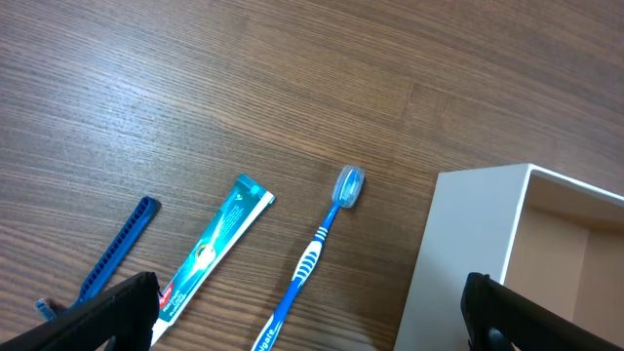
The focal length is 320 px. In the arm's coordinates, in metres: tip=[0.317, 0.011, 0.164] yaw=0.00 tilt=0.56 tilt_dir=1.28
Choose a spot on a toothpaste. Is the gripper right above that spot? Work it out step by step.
Toothpaste: pixel (248, 200)
Spot straight below the gripper: (274, 232)
Error right in the image ≈ -0.022 m
Error up in the image ≈ 0.027 m
Image right, in the arm's axes = (cos(yaw), sin(yaw)) = (cos(0.00), sin(0.00)) = (1.000, 0.000)
Image up, in the arm's axes = (-sin(yaw), cos(yaw)) = (0.000, 1.000)
Move = error right × image right + error up × image up = -0.022 × (1.000, 0.000) + 0.027 × (0.000, 1.000) = (-0.022, 0.027) m
Target = tip + move = (0.317, 0.011) + (-0.022, 0.027) = (0.295, 0.038) m
Distance to move = √((-0.022)² + 0.027²) = 0.035 m
Lined up (within 0.02 m)? 0.035 ≥ 0.02, so no
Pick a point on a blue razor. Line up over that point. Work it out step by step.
Blue razor: pixel (148, 206)
Spot straight below the gripper: (274, 232)
Error right in the image ≈ -0.098 m
Error up in the image ≈ 0.022 m
Image right, in the arm's axes = (cos(yaw), sin(yaw)) = (cos(0.00), sin(0.00)) = (1.000, 0.000)
Image up, in the arm's axes = (-sin(yaw), cos(yaw)) = (0.000, 1.000)
Move = error right × image right + error up × image up = -0.098 × (1.000, 0.000) + 0.022 × (0.000, 1.000) = (-0.098, 0.022) m
Target = tip + move = (0.317, 0.011) + (-0.098, 0.022) = (0.219, 0.033) m
Distance to move = √((-0.098)² + 0.022²) = 0.100 m
Already lined up (within 0.02 m)? 0.100 ≥ 0.02, so no
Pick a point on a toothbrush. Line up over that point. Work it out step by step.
Toothbrush: pixel (349, 181)
Spot straight below the gripper: (274, 232)
Error right in the image ≈ 0.060 m
Error up in the image ≈ 0.043 m
Image right, in the arm's axes = (cos(yaw), sin(yaw)) = (cos(0.00), sin(0.00)) = (1.000, 0.000)
Image up, in the arm's axes = (-sin(yaw), cos(yaw)) = (0.000, 1.000)
Move = error right × image right + error up × image up = 0.060 × (1.000, 0.000) + 0.043 × (0.000, 1.000) = (0.060, 0.043) m
Target = tip + move = (0.317, 0.011) + (0.060, 0.043) = (0.377, 0.054) m
Distance to move = √(0.060² + 0.043²) = 0.074 m
Already lined up (within 0.02 m)? 0.074 ≥ 0.02, so no
